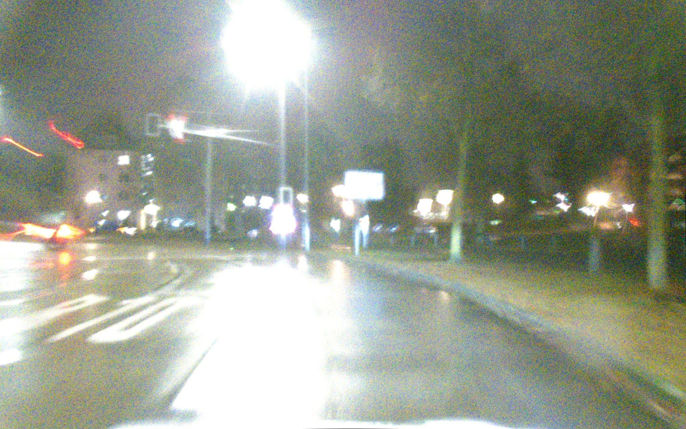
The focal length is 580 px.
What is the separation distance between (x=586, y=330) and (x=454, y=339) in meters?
1.74

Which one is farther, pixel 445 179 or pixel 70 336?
pixel 445 179

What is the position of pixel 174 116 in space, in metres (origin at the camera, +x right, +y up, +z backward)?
(-8.39, 4.38, -27.90)

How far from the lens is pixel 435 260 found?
74.5 feet

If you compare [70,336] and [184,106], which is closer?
[70,336]

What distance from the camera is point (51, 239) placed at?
28.0m

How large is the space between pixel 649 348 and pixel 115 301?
28.2 feet

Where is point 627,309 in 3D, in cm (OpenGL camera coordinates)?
(442, -149, -914)

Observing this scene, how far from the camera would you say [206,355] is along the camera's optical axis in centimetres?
663

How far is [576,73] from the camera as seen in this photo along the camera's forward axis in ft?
38.3

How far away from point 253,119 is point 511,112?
30717 millimetres

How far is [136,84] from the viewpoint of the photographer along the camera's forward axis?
27315 millimetres

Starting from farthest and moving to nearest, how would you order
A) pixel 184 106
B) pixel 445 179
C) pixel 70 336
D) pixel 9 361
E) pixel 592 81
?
pixel 445 179
pixel 184 106
pixel 592 81
pixel 70 336
pixel 9 361

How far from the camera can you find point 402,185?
975 inches

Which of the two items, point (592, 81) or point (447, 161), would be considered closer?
point (592, 81)

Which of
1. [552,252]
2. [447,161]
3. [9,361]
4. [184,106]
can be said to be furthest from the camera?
[184,106]

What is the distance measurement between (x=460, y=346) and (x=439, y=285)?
7.05 metres

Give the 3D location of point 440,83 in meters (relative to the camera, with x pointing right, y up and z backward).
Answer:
(2.83, 3.72, -17.72)

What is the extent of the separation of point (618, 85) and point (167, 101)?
2218 centimetres

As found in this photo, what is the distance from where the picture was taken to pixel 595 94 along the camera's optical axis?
12231mm

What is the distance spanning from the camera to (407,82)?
1953cm

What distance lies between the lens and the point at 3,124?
23541mm

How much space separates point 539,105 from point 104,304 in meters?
14.0
